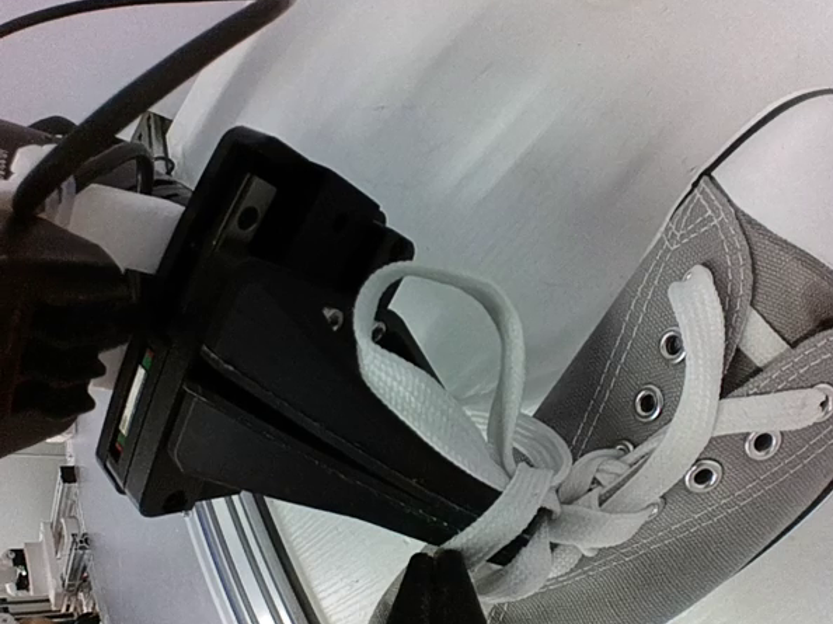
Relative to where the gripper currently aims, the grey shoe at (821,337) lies 8.3 cm right and 4.7 cm up.
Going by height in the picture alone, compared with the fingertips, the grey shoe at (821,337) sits higher.
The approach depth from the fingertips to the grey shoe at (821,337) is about 1.3 cm.
